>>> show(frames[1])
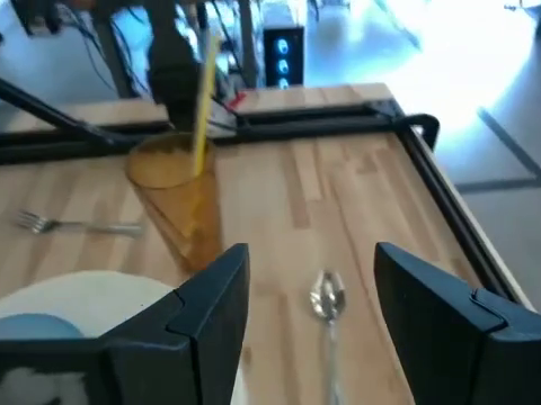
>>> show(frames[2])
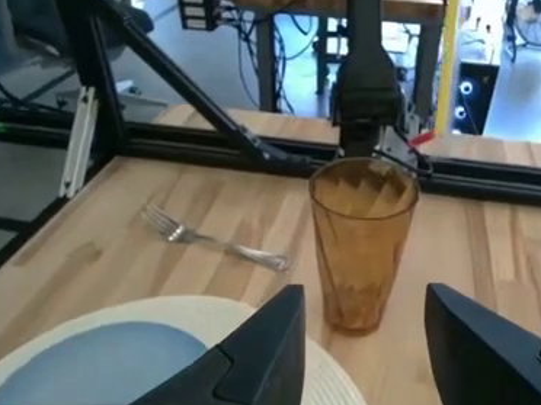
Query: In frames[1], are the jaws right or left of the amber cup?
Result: Right.
